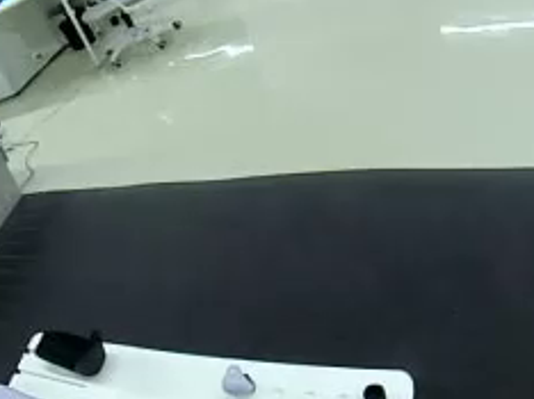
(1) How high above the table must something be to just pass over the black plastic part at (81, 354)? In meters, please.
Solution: 0.035
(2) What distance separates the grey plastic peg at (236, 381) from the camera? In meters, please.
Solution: 0.262
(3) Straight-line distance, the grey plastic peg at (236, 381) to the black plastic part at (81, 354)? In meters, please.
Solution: 0.120
